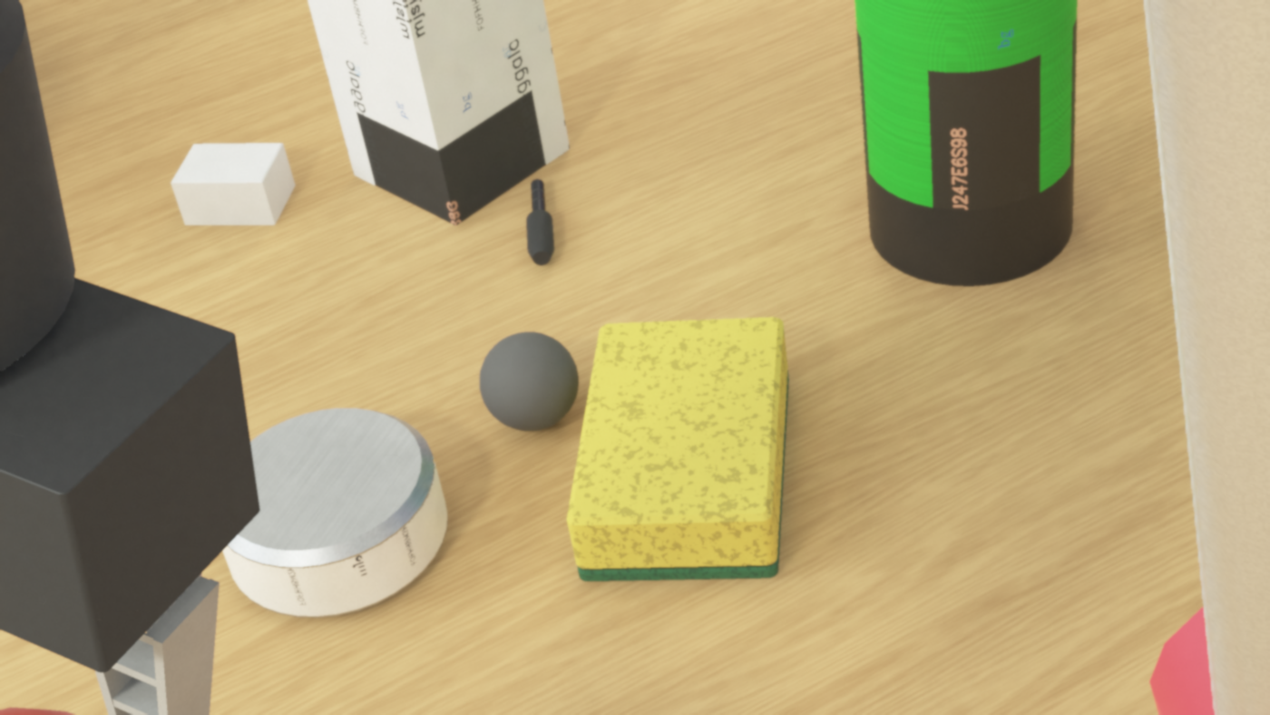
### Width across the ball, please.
~39 mm

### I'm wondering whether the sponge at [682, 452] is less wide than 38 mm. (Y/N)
N

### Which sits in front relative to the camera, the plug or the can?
the can

